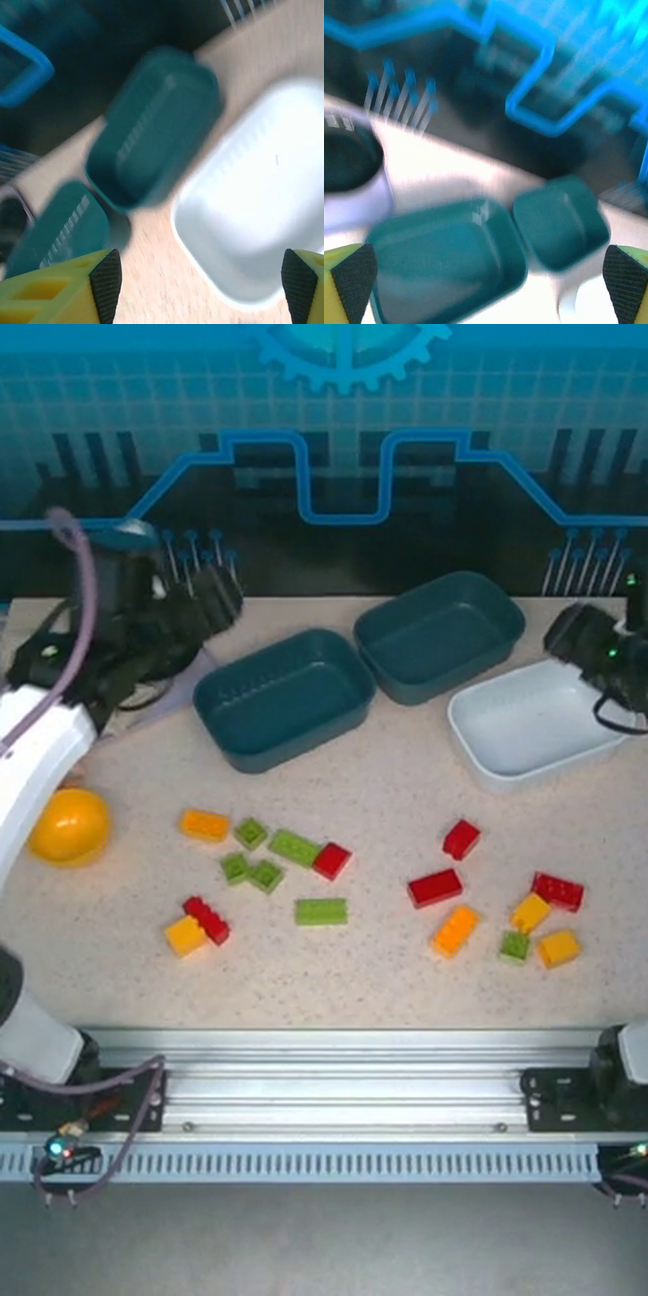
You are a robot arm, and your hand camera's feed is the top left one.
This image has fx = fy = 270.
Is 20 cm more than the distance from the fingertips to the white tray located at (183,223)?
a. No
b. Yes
a
